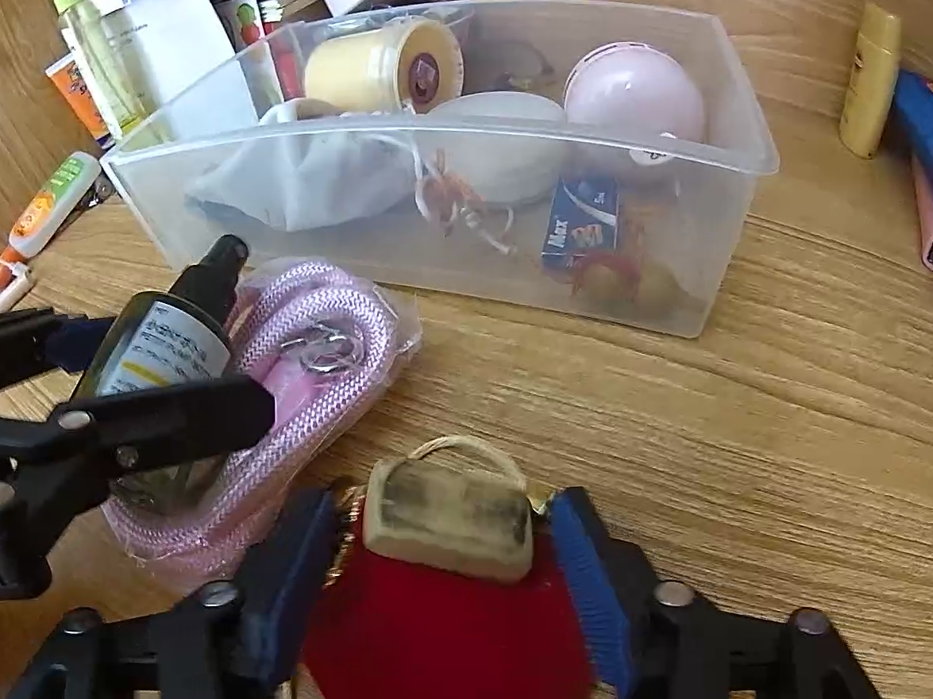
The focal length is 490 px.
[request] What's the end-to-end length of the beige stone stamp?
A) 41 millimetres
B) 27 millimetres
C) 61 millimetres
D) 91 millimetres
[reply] A)
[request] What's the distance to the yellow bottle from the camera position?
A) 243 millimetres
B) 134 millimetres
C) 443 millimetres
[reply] A)
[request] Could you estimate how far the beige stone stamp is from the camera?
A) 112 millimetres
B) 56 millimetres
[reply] A)
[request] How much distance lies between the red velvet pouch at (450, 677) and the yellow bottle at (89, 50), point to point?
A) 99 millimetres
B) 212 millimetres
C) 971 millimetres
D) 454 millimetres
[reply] D)
